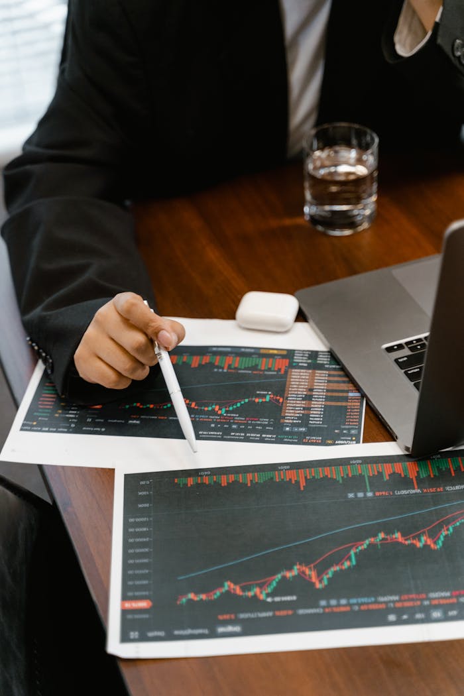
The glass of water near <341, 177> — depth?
44.3in
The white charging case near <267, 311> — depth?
40.3in
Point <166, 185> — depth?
48.4in
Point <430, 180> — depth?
46.9in
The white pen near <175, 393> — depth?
36.5in
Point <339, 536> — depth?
33.2in
